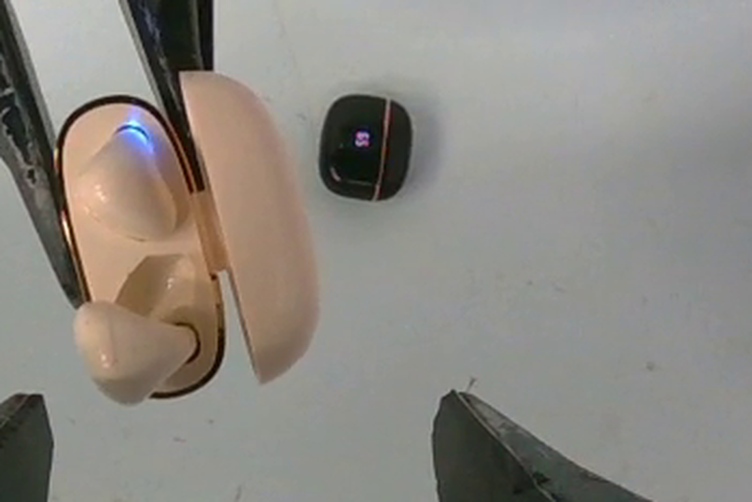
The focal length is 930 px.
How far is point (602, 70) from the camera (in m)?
0.494
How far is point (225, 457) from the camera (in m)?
0.438
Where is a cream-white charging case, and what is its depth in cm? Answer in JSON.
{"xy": [184, 214], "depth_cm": 15.7}
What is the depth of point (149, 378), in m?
0.155
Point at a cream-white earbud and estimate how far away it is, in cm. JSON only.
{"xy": [134, 345], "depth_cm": 15.0}
